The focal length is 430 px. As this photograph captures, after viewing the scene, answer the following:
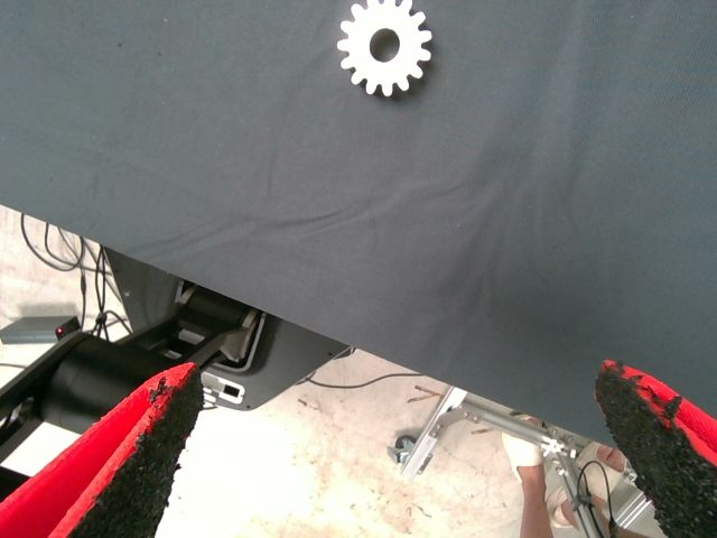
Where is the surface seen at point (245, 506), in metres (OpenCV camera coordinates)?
(-0.406, 0.825, 1.448)

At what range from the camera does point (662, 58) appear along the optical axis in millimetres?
240

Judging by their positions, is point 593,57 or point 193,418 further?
point 593,57

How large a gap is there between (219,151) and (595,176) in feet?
0.789

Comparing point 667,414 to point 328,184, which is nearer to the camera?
point 667,414

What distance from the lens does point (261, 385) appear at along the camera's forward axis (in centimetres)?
100.2

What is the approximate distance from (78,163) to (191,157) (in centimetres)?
7.7

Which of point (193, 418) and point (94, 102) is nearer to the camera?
point (193, 418)

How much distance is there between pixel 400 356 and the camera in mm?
319

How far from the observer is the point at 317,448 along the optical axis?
4.540ft

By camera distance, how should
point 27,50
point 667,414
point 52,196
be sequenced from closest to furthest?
point 667,414
point 27,50
point 52,196

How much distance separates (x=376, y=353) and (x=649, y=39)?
0.840ft

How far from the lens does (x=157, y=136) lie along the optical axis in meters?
0.278

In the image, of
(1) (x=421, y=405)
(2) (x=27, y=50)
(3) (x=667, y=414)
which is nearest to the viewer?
(3) (x=667, y=414)

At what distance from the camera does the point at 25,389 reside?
0.480 meters

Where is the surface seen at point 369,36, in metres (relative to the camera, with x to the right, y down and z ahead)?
(0.002, -0.120, 0.227)

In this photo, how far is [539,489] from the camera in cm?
125.0

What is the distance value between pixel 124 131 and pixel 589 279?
0.324m

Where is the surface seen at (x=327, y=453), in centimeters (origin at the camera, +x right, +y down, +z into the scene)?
(-12.2, 61.6, 138.7)

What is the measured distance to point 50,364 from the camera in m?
0.513

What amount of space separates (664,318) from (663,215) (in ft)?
0.248

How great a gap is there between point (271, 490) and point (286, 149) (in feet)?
4.744

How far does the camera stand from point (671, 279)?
0.947 feet
